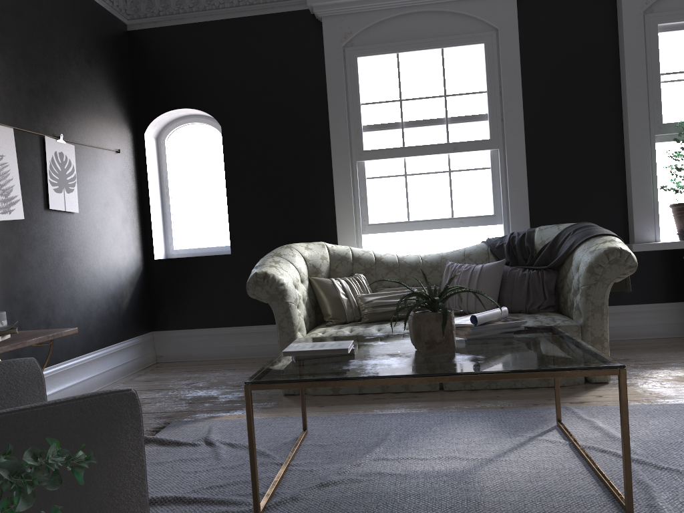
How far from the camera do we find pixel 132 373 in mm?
5676

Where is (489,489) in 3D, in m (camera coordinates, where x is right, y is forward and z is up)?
(0.63, 2.51, -0.94)

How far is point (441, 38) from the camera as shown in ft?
18.6

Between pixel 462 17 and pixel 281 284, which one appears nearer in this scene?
pixel 281 284

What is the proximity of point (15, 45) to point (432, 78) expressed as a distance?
354 cm

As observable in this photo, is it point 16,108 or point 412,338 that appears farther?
point 16,108

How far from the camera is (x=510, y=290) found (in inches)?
187

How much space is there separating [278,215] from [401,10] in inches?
90.8

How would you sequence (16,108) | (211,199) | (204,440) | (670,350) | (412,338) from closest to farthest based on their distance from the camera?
1. (412,338)
2. (204,440)
3. (16,108)
4. (670,350)
5. (211,199)

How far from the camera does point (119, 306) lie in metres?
5.60

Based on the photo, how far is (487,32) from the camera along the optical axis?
18.4 ft

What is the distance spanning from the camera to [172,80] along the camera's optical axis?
6100mm

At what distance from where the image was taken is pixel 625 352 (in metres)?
5.08

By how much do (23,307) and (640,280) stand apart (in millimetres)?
5317

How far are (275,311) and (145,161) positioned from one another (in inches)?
109

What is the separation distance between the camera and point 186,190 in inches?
255

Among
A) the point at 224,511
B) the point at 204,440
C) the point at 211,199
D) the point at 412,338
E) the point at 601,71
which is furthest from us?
the point at 211,199

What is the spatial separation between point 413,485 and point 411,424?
0.89m

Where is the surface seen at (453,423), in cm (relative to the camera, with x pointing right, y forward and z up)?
(65, 344, -90)

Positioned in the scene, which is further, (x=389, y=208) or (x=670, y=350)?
(x=389, y=208)

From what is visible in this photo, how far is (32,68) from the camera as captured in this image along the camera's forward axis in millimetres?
4514

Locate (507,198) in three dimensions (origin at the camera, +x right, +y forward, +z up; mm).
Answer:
(1582, 5668, 666)

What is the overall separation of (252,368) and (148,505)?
427 cm
